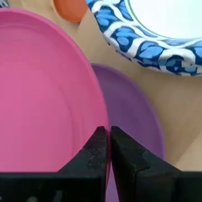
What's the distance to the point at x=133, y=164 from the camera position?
6.4 centimeters, roughly.
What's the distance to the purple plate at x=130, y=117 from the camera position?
20.0 centimeters, roughly.
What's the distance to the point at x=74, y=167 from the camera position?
6.0 centimeters, roughly.
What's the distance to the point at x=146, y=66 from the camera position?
15.4 centimeters, roughly.
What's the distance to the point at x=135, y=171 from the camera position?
6.1 centimeters, roughly.
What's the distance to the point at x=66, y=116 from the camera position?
13.2 centimeters, roughly.
